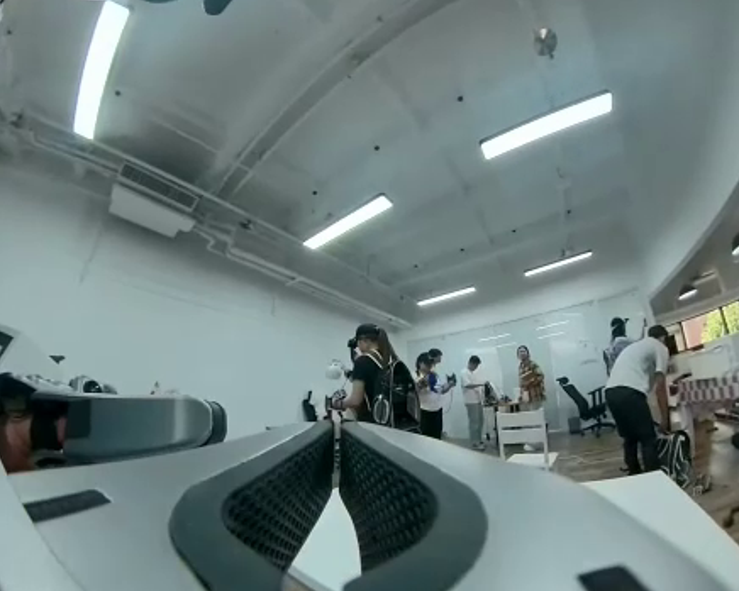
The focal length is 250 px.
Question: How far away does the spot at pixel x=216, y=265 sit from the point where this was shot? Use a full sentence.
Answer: Judging by eye, the spot at pixel x=216, y=265 is 3.2 meters from the camera.

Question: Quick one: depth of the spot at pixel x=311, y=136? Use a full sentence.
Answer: The distance between the lens and the spot at pixel x=311, y=136 is 2.4 meters.

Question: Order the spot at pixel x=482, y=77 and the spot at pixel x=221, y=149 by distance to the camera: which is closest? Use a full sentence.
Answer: When the spot at pixel x=482, y=77 and the spot at pixel x=221, y=149 are compared by distance to the camera, the closer is the spot at pixel x=482, y=77.

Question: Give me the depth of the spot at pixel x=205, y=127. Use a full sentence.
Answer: The depth at the spot at pixel x=205, y=127 is 1.9 meters.

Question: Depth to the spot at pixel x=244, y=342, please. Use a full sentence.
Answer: From the lens, the spot at pixel x=244, y=342 is about 3.3 meters away.

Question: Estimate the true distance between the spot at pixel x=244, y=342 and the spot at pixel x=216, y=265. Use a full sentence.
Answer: Measured point to point, the spot at pixel x=244, y=342 and the spot at pixel x=216, y=265 are 1.2 meters apart.

